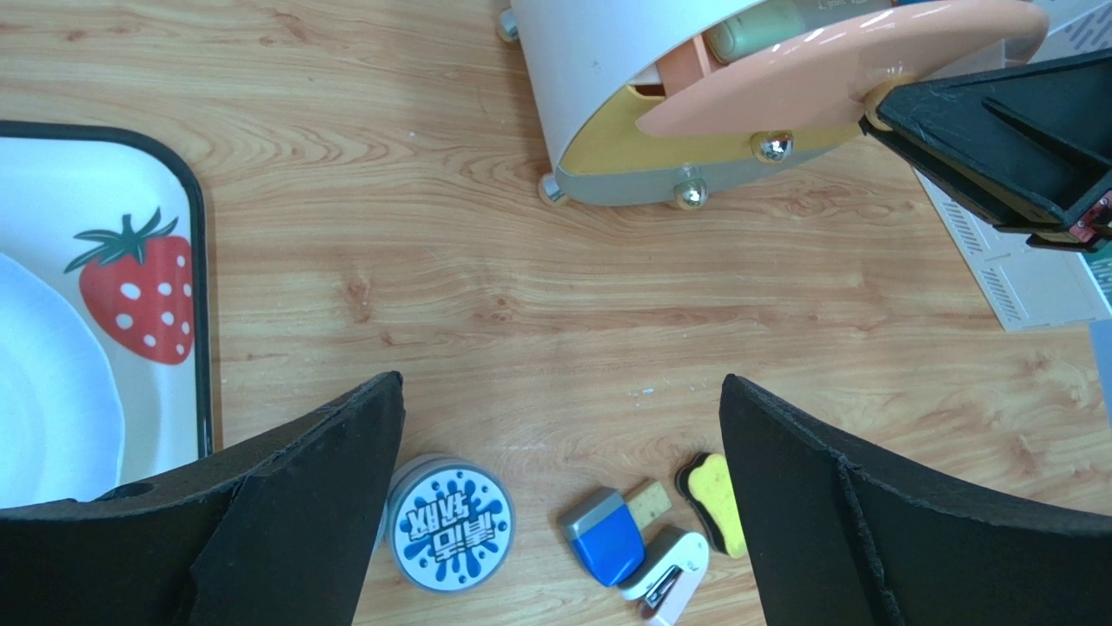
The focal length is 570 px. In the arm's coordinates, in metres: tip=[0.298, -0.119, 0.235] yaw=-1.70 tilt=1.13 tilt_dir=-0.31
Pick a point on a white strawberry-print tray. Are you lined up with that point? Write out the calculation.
White strawberry-print tray: pixel (102, 218)
Going straight down, the gripper lands at: (430, 420)
Offset right in the image: about -0.185 m
Offset up in the image: about 0.101 m
Image right, in the arm's axes = (cos(yaw), sin(yaw)) = (cos(-1.70), sin(-1.70)) = (-0.129, -0.992)
Image up, in the arm's axes = (-sin(yaw), cos(yaw)) = (0.992, -0.129)
Move = offset right * image right + offset up * image up = -0.185 * (-0.129, -0.992) + 0.101 * (0.992, -0.129) = (0.124, 0.170) m
New position = tip + move = (0.298, -0.119) + (0.124, 0.170) = (0.422, 0.051) m
Distance to move = sqrt(0.124^2 + 0.170^2) = 0.210 m
Lined up (within 0.02 m)? 0.210 >= 0.02, so no
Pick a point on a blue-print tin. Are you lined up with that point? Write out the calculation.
Blue-print tin: pixel (449, 531)
Going straight down, the gripper lands at: (430, 420)
Offset right in the image: about 0.002 m
Offset up in the image: about -0.057 m
Image right, in the arm's axes = (cos(yaw), sin(yaw)) = (cos(-1.70), sin(-1.70)) = (-0.129, -0.992)
Image up, in the arm's axes = (-sin(yaw), cos(yaw)) = (0.992, -0.129)
Move = offset right * image right + offset up * image up = 0.002 * (-0.129, -0.992) + (-0.057) * (0.992, -0.129) = (-0.057, 0.005) m
New position = tip + move = (0.298, -0.119) + (-0.057, 0.005) = (0.241, -0.114) m
Distance to move = sqrt((-0.057)^2 + 0.005^2) = 0.057 m
Lined up (within 0.02 m)? 0.057 >= 0.02, so no
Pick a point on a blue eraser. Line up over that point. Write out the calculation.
Blue eraser: pixel (596, 524)
Going straight down, the gripper lands at: (430, 420)
Offset right in the image: about 0.105 m
Offset up in the image: about -0.064 m
Image right, in the arm's axes = (cos(yaw), sin(yaw)) = (cos(-1.70), sin(-1.70)) = (-0.129, -0.992)
Image up, in the arm's axes = (-sin(yaw), cos(yaw)) = (0.992, -0.129)
Move = offset right * image right + offset up * image up = 0.105 * (-0.129, -0.992) + (-0.064) * (0.992, -0.129) = (-0.077, -0.096) m
New position = tip + move = (0.298, -0.119) + (-0.077, -0.096) = (0.221, -0.215) m
Distance to move = sqrt((-0.077)^2 + (-0.096)^2) = 0.123 m
Lined up already (within 0.02 m)? 0.123 >= 0.02, so no
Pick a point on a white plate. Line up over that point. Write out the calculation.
White plate: pixel (59, 398)
Going straight down, the gripper lands at: (430, 420)
Offset right in the image: about -0.176 m
Offset up in the image: about 0.002 m
Image right, in the arm's axes = (cos(yaw), sin(yaw)) = (cos(-1.70), sin(-1.70)) = (-0.129, -0.992)
Image up, in the arm's axes = (-sin(yaw), cos(yaw)) = (0.992, -0.129)
Move = offset right * image right + offset up * image up = -0.176 * (-0.129, -0.992) + 0.002 * (0.992, -0.129) = (0.025, 0.174) m
New position = tip + move = (0.298, -0.119) + (0.025, 0.174) = (0.323, 0.055) m
Distance to move = sqrt(0.025^2 + 0.174^2) = 0.176 m
Lined up already (within 0.02 m)? 0.176 >= 0.02, so no
